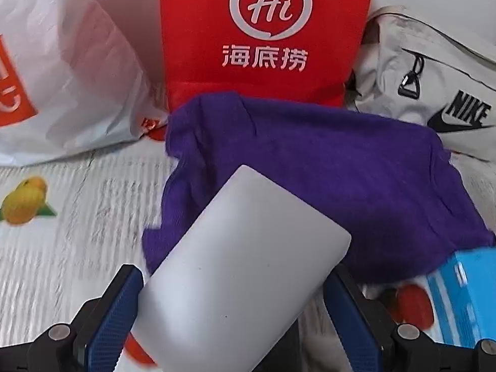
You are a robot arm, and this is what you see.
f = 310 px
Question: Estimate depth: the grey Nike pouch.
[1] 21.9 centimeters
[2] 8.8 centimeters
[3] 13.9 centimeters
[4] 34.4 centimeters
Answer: 4

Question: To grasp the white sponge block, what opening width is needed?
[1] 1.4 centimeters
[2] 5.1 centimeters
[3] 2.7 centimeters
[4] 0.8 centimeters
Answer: 2

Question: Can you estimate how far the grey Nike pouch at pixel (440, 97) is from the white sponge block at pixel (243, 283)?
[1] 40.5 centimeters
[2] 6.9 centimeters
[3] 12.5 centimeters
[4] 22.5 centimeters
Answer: 1

